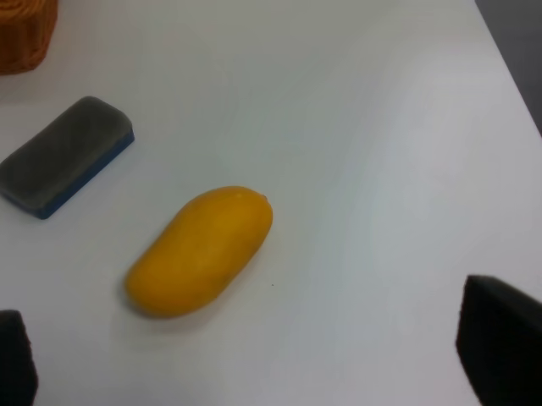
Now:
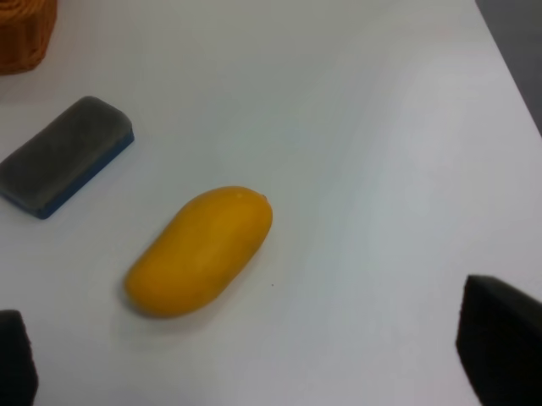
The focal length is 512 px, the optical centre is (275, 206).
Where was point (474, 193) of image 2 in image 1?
[417, 19]
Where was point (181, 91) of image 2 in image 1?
out of view
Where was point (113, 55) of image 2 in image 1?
out of view
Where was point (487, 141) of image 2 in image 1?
out of view
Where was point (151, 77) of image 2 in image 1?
out of view
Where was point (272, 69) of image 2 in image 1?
out of view
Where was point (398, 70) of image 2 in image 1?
out of view
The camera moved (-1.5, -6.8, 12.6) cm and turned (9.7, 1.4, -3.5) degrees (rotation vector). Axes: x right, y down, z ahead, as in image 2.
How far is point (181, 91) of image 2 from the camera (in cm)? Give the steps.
Match in image 1: out of view, so can't triangulate
Depth by eye ≈ 36.3 cm
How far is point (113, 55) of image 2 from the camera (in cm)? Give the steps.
Match in image 1: out of view, so can't triangulate
Depth by eye ≈ 37.1 cm
